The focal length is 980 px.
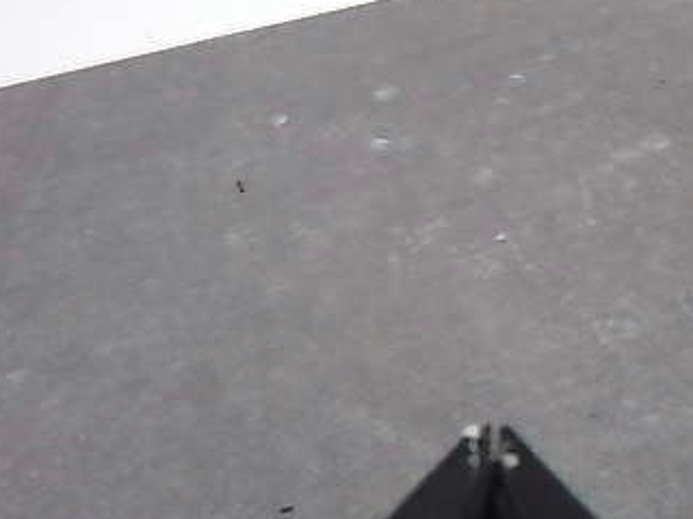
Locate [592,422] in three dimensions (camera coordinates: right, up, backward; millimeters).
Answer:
(80, -54, -314)

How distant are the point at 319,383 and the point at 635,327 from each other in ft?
0.388

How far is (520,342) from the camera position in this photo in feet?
1.180

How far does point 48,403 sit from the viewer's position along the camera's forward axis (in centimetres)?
39.7

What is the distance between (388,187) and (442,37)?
21.7 centimetres

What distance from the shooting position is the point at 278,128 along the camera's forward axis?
59.2 centimetres

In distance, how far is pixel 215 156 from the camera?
57.5 cm

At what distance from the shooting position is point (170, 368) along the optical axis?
399mm

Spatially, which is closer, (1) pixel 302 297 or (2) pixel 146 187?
(1) pixel 302 297

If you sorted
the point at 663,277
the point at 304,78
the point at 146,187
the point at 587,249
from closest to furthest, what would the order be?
the point at 663,277 < the point at 587,249 < the point at 146,187 < the point at 304,78

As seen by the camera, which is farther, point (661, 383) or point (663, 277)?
point (663, 277)

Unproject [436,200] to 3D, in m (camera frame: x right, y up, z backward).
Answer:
(0.043, 0.029, -0.473)

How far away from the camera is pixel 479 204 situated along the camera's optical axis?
459 millimetres

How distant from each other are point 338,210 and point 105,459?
17.4 centimetres

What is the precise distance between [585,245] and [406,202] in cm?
10.3

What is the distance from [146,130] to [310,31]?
0.175 metres

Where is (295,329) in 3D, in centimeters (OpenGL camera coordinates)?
(-2.0, -2.8, -40.2)

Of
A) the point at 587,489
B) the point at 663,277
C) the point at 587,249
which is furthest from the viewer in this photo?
the point at 587,249

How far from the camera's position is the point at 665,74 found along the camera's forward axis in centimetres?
54.2

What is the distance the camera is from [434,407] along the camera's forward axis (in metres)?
0.340

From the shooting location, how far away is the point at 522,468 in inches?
4.47

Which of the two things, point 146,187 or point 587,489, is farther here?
point 146,187

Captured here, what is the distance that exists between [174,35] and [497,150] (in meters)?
0.353
